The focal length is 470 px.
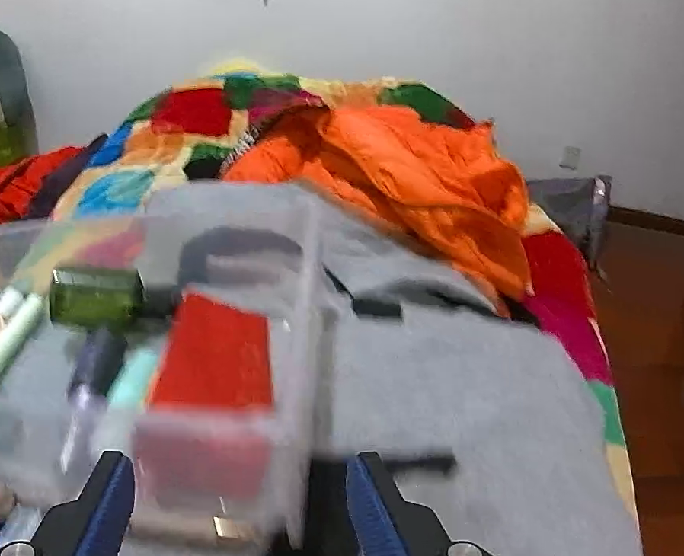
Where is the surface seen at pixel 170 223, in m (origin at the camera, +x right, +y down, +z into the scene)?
(-0.101, -0.034, 0.268)

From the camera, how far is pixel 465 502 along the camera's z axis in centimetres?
18.4

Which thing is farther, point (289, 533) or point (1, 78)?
point (1, 78)

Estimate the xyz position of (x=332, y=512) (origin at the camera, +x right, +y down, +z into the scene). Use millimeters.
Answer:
(-1, 98, 182)

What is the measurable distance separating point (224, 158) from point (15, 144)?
1.488 meters

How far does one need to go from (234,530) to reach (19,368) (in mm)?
193

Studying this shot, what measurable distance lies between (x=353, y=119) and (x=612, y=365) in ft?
3.666

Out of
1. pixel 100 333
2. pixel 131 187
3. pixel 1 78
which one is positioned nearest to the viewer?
pixel 100 333

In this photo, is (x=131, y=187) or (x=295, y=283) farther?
(x=131, y=187)

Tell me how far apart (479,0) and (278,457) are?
1779mm

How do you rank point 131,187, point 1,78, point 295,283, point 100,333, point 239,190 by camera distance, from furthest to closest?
point 1,78 → point 131,187 → point 239,190 → point 295,283 → point 100,333

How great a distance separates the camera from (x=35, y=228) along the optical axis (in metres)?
0.267

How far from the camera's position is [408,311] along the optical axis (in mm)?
334

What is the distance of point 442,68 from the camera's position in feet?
5.314

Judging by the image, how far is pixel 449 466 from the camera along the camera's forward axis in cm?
19.7

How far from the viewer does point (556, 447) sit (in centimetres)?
21.8

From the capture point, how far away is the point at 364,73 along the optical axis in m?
1.641

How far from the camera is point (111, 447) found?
144mm

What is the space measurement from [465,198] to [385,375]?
0.370 meters

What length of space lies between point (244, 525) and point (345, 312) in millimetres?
153

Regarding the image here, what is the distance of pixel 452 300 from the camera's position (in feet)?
1.374

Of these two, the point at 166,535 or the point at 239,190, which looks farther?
the point at 239,190

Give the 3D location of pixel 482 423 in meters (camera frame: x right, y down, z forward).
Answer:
(0.073, 0.070, 0.222)
